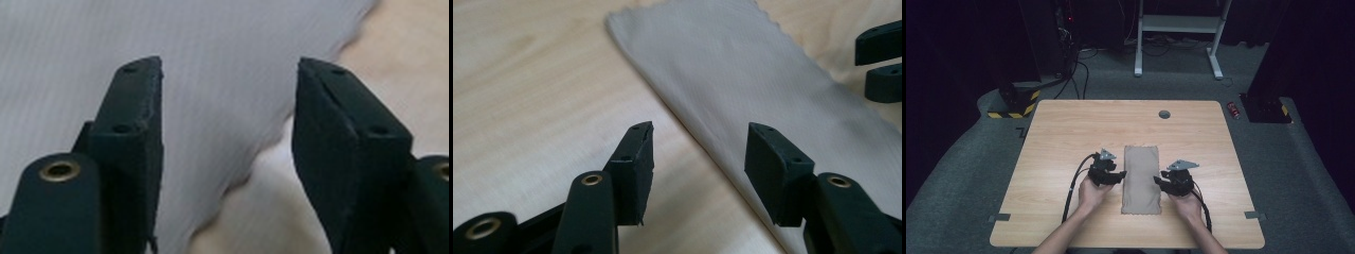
1. Does the cloth at (91, 18) sit beyond the 0.3 meters mark from the camera? (yes/no)
No.
2. Need the farther of the surface at (344, 239) and the surface at (40, 85) from the camera.
The surface at (40, 85).
3. Would you say the surface at (376, 67) is behind the surface at (148, 201), depth-wise, from the camera's view? (yes/no)
Yes.
4. From where this photo was taken, how far away is the surface at (59, 87)?
0.139 meters.
